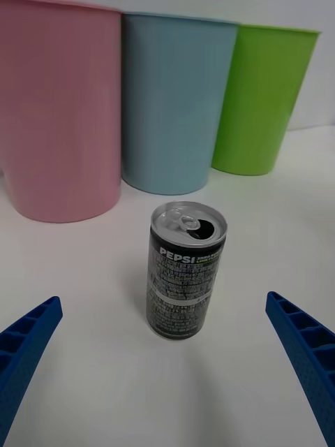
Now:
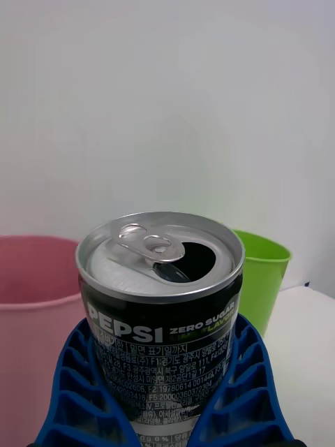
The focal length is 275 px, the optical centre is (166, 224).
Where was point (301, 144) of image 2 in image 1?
out of view
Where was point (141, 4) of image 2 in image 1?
out of view
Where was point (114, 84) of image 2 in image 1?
out of view
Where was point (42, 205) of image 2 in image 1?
out of view
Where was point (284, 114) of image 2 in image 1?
out of view
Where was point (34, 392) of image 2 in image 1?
[65, 115]
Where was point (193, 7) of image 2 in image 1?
out of view
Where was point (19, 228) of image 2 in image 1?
out of view
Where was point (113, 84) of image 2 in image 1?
out of view
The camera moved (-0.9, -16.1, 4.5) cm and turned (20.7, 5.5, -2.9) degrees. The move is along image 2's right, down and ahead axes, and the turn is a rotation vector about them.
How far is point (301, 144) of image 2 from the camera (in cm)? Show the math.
Same point in image 1: out of view, so can't triangulate
Depth ≈ 64.0 cm
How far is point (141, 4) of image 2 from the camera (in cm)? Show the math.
Same point in image 1: out of view, so can't triangulate
Depth ≈ 36.4 cm
